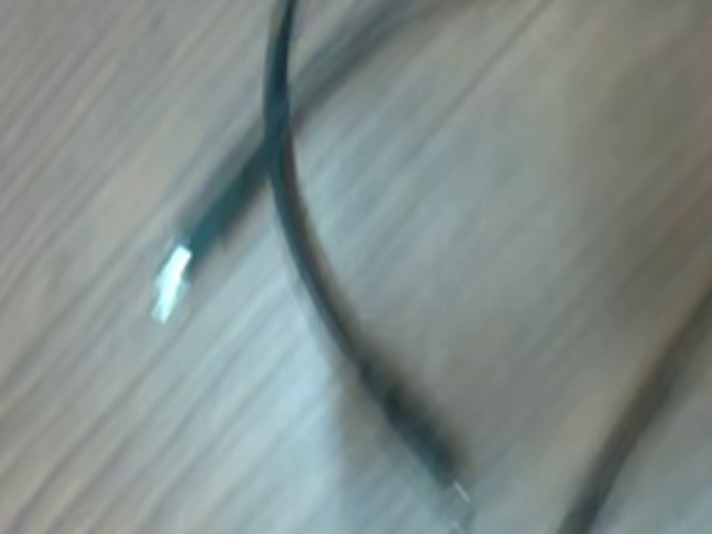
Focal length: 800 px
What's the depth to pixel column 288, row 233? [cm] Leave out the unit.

19.9

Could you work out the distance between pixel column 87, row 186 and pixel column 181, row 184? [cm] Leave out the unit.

2.4

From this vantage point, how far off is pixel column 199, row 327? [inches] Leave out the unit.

8.0

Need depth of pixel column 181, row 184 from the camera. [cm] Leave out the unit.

20.3

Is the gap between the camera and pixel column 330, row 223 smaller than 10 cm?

Nope

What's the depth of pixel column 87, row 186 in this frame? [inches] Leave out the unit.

8.2

